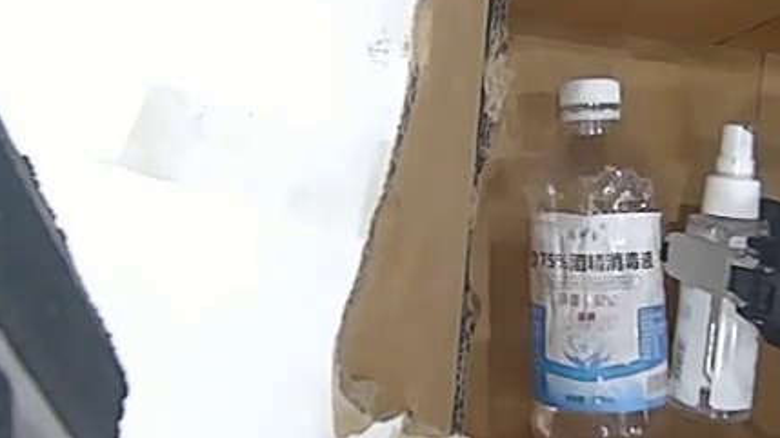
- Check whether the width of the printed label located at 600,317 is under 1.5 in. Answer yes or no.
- No
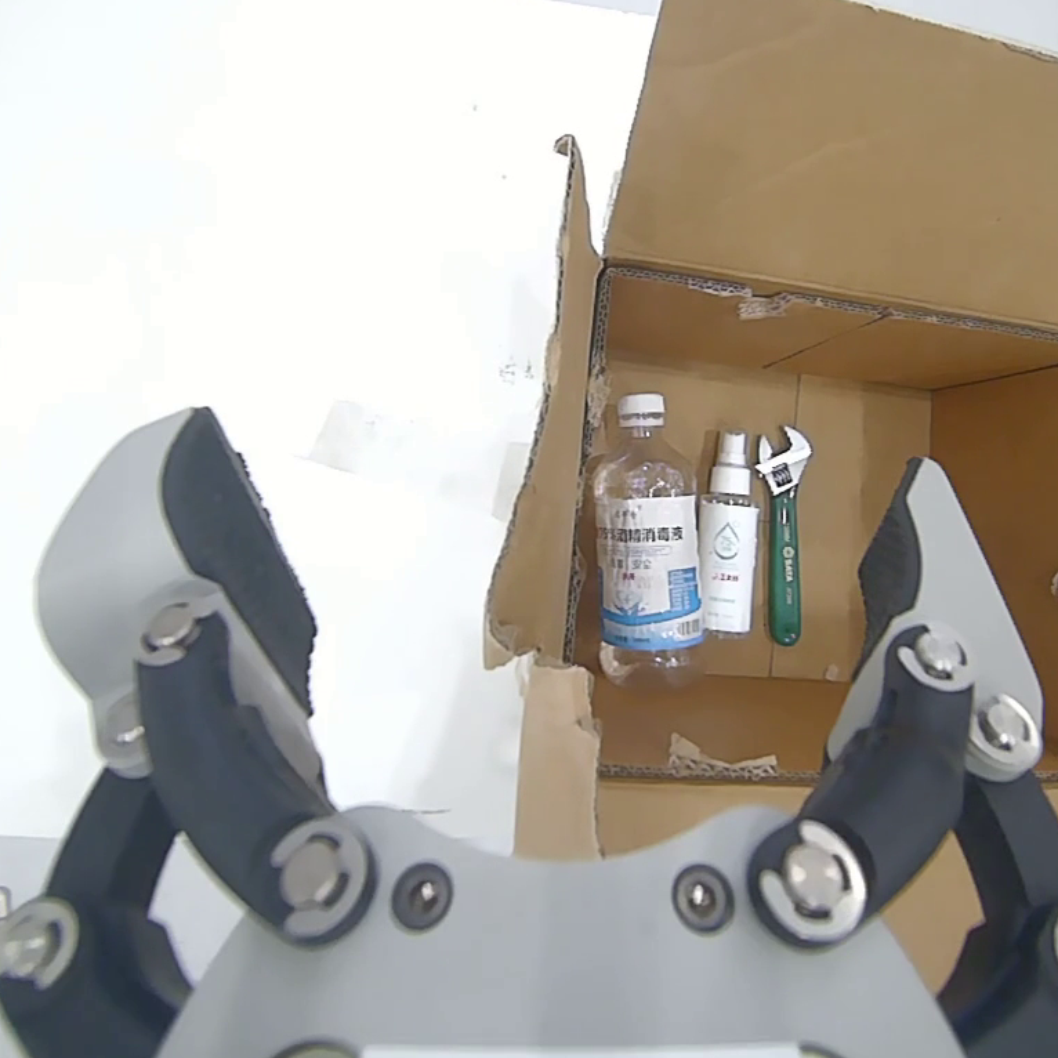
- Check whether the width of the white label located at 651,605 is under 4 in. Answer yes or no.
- Yes
